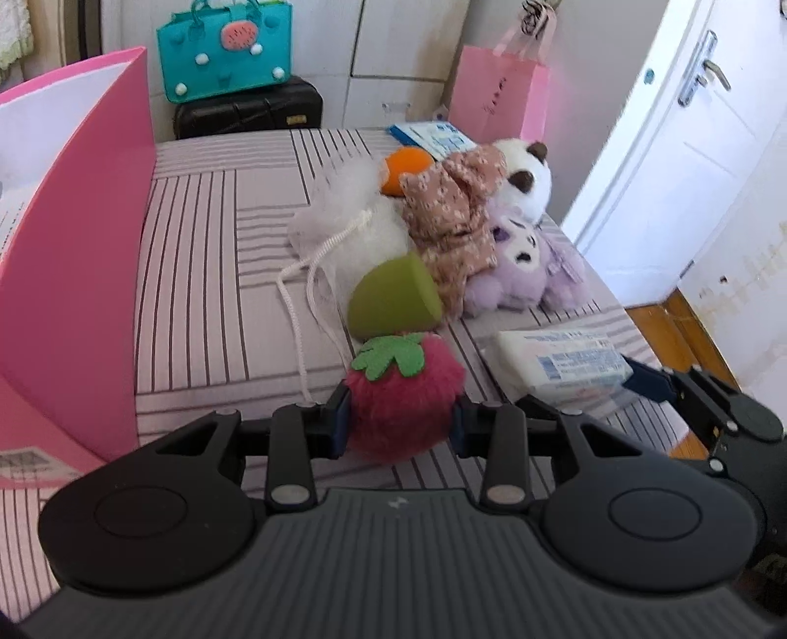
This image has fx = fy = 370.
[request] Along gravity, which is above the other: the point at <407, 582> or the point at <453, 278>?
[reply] The point at <407, 582>
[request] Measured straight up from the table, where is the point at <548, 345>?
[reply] About 2.6 cm
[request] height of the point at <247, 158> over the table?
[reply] About 0.0 cm
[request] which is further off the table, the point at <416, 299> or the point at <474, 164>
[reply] The point at <474, 164>
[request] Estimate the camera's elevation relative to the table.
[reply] About 16.2 cm
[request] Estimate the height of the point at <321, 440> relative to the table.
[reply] About 5.8 cm
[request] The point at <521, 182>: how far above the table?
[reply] About 5.4 cm
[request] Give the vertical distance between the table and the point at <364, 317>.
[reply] About 2.3 cm
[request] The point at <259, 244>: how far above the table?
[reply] About 0.0 cm
